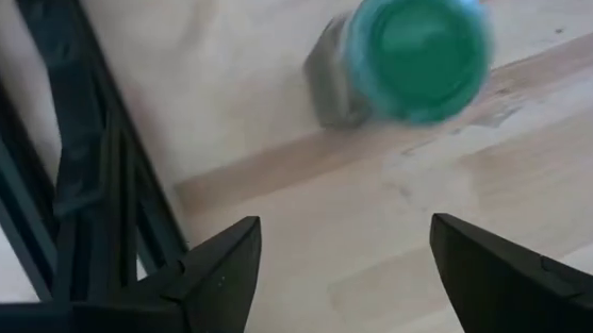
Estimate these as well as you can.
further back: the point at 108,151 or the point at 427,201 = the point at 427,201
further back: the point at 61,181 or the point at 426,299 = the point at 426,299
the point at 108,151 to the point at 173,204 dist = 2.2 in
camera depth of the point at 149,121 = 7.6 in
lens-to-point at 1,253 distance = 7.2 in
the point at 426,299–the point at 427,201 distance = 2.5 in
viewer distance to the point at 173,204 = 7.8 in
